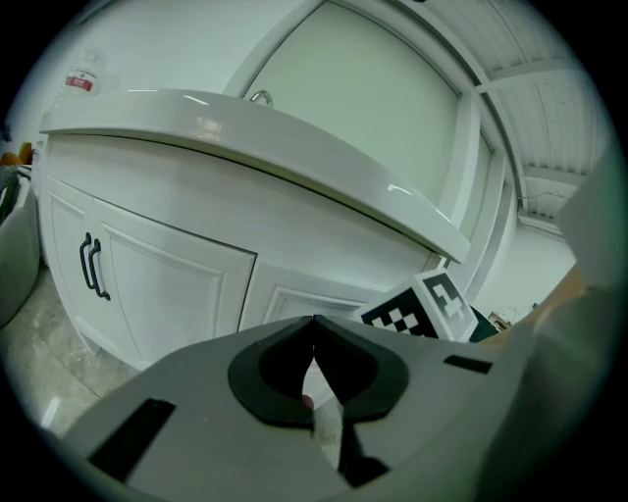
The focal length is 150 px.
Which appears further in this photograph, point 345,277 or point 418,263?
point 418,263

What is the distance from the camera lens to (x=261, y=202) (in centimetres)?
14.8

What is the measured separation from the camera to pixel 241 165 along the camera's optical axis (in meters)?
0.131

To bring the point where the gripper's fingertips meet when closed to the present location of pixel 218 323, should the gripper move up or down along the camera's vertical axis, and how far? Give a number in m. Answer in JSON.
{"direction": "down", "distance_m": 0.058}

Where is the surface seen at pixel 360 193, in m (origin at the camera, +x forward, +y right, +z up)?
(0.130, 0.045, 0.051)

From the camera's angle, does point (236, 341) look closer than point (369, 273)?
Yes

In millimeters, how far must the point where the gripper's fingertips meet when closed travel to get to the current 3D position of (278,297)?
94

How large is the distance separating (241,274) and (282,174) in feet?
0.401

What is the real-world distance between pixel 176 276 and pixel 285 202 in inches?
6.70

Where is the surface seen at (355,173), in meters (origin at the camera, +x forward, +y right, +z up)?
(0.123, 0.039, 0.068)

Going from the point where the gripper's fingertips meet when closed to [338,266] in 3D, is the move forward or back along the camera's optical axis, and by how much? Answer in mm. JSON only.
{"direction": "forward", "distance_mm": 83}

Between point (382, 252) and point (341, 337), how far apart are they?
0.159 meters

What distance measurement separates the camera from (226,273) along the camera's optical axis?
0.536ft

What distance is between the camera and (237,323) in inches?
7.45

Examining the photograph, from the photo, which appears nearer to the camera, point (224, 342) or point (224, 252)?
point (224, 342)

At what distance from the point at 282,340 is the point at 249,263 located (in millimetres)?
115

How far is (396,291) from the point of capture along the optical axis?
99 mm

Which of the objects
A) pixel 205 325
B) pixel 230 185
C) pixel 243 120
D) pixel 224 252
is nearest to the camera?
pixel 243 120

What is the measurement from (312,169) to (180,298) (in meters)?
0.235

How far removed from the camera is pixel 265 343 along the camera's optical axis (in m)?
0.068

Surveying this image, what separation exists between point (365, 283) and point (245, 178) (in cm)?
20.8

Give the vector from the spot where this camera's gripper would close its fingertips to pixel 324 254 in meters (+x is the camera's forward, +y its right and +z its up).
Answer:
(0.073, 0.007, 0.046)

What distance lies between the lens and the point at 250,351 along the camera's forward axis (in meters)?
0.060

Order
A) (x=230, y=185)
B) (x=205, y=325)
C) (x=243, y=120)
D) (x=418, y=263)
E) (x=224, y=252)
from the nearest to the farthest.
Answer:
(x=243, y=120)
(x=230, y=185)
(x=224, y=252)
(x=205, y=325)
(x=418, y=263)

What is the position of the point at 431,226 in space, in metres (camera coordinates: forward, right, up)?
(0.164, 0.157, 0.028)

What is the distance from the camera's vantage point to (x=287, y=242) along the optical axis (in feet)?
0.554

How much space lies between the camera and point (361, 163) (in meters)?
0.121
